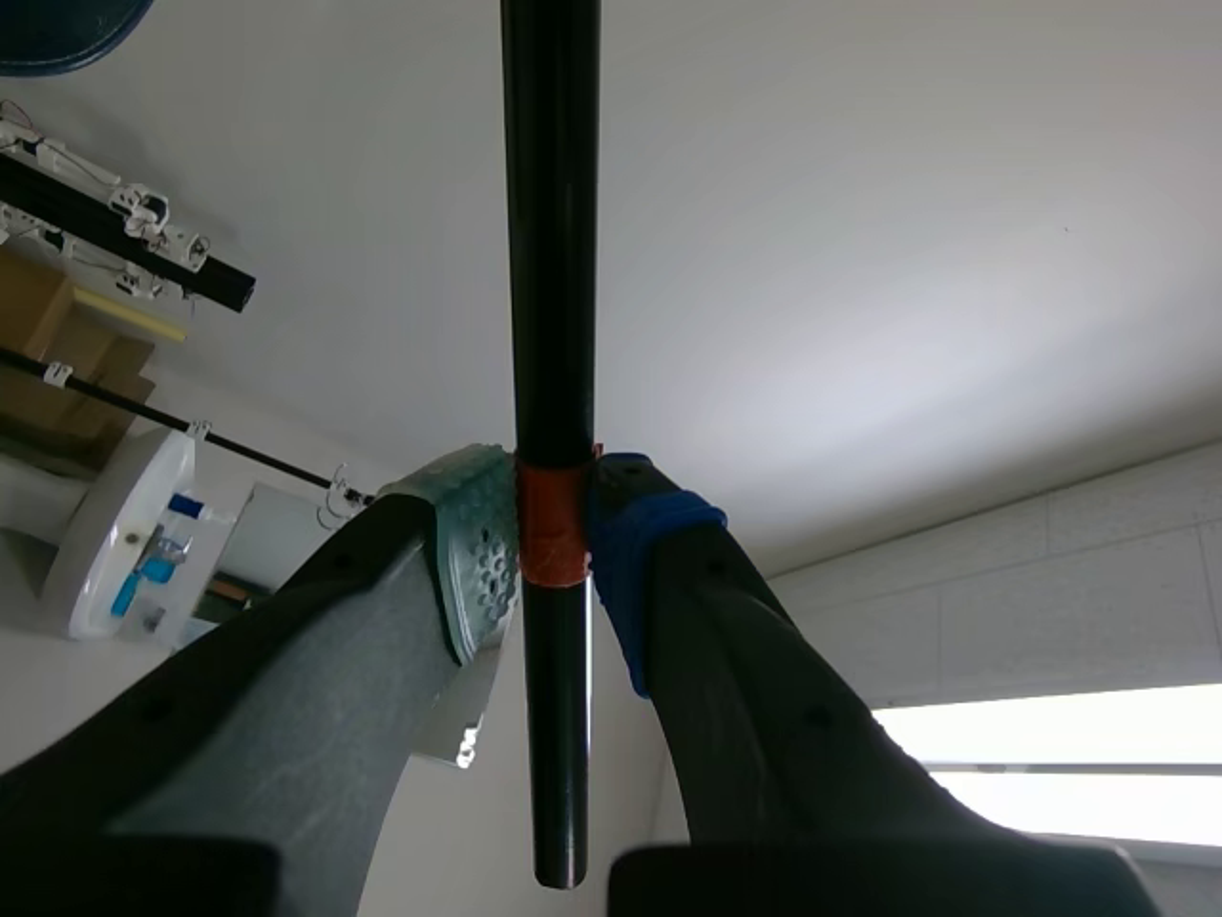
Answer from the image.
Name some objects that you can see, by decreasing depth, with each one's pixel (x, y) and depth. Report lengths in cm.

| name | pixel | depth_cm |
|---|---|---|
| cardboard box | [81, 342] | 201.0 |
| cardboard box | [35, 298] | 179.5 |
| white oval shelf | [109, 532] | 166.2 |
| black curtain rod | [20, 362] | 138.6 |

